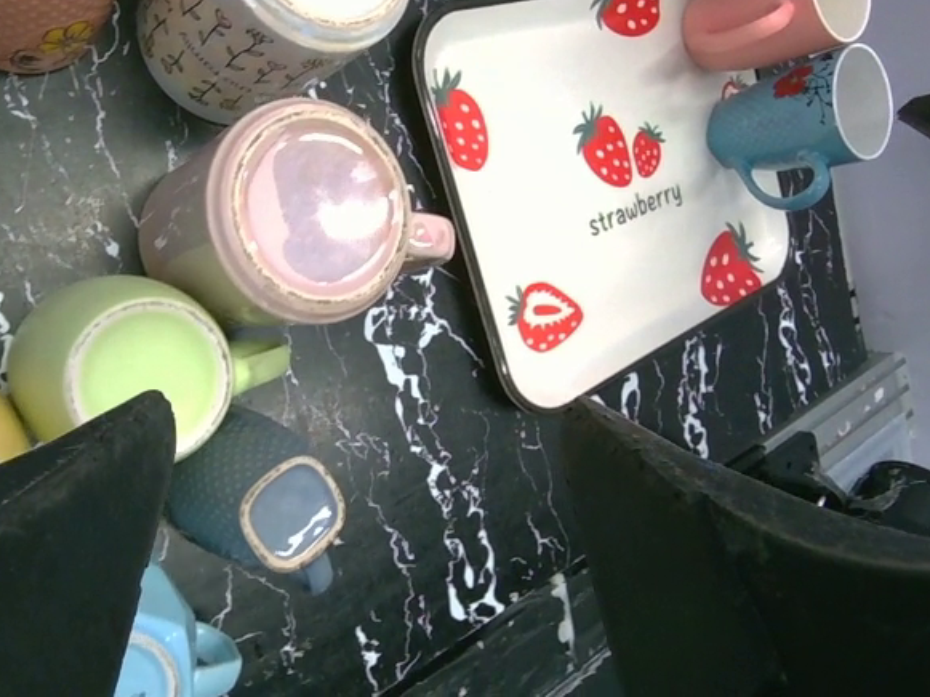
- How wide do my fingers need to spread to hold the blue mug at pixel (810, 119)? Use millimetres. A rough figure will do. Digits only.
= 79
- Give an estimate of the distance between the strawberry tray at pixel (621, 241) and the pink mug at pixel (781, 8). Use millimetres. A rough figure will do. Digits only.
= 184
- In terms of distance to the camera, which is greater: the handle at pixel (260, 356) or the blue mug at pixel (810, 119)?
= blue mug
